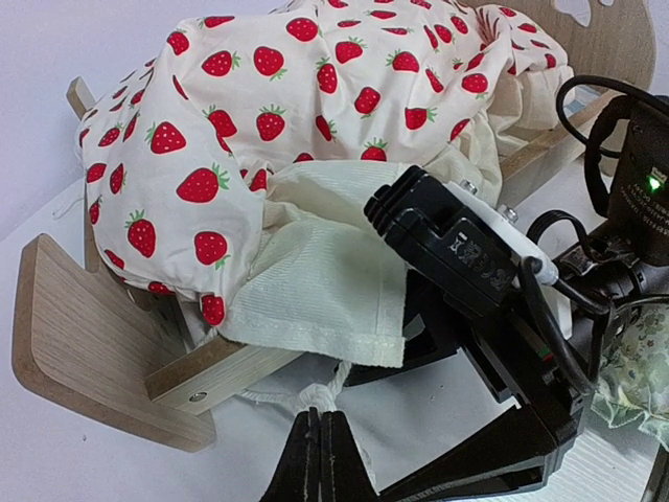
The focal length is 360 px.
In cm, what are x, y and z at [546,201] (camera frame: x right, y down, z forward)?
(22.4, -4.4, 31.2)

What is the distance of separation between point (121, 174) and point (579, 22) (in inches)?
16.67

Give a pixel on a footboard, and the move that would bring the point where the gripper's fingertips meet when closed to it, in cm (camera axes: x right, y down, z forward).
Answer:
(83,346), offset (-9.9, -1.1, 2.6)

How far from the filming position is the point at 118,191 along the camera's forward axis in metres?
0.157

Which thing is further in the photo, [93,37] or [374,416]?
[93,37]

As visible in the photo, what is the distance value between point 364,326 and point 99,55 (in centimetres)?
53.9

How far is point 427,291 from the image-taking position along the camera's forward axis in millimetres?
178

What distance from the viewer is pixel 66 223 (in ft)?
1.245

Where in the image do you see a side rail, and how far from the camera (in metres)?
(225, 371), 0.161 metres

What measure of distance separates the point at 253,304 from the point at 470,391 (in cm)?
15.6

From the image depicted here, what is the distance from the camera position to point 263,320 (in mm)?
147

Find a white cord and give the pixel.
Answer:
[314, 397]

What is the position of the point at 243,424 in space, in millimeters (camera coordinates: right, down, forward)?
(-53, 117, 209)

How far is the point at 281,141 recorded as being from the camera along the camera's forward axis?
20.0 cm

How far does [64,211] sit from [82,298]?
0.367 m

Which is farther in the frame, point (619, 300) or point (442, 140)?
point (442, 140)

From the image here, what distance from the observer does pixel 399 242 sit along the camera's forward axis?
96mm

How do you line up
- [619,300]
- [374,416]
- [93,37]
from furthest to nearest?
[93,37], [374,416], [619,300]

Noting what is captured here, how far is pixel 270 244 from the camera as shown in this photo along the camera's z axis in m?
0.163

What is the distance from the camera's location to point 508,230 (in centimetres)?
9.6
